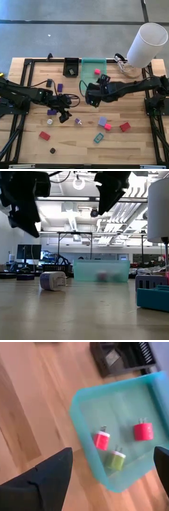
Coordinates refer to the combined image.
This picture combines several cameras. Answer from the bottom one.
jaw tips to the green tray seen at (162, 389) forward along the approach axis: 0.299 m
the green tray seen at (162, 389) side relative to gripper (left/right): right
